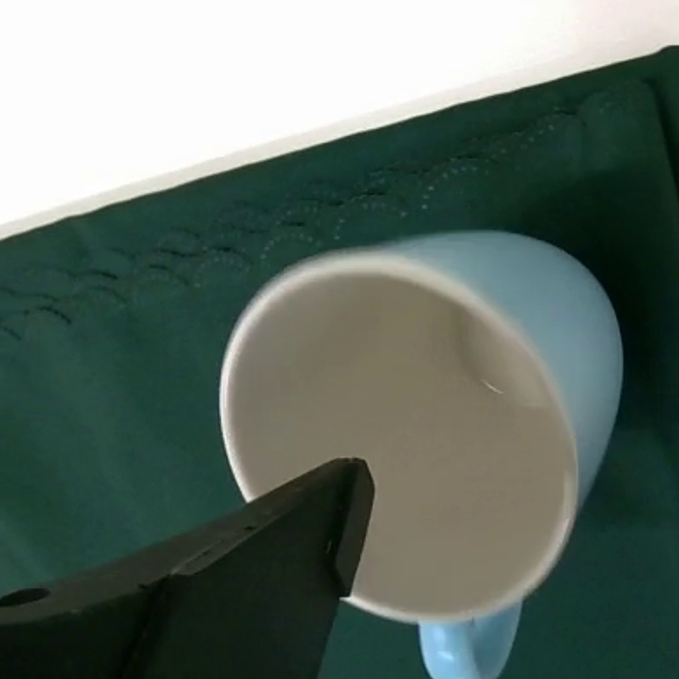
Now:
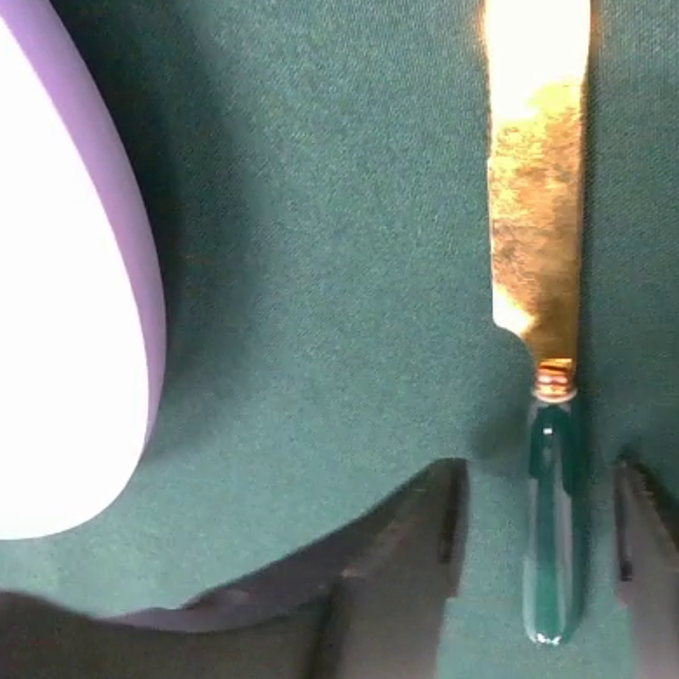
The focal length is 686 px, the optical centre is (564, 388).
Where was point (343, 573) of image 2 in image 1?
on the gripper
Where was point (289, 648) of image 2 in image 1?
on the gripper
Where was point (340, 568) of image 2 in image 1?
on the gripper
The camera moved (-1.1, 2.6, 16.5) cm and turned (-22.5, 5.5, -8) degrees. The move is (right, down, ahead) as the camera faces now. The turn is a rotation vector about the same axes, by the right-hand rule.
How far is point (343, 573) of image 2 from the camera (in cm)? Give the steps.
Same point in image 1: it moves with the camera, so can't triangulate
Depth ~ 8.7 cm
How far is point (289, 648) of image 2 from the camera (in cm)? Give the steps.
Same point in image 1: it moves with the camera, so can't triangulate
Depth ~ 7.1 cm
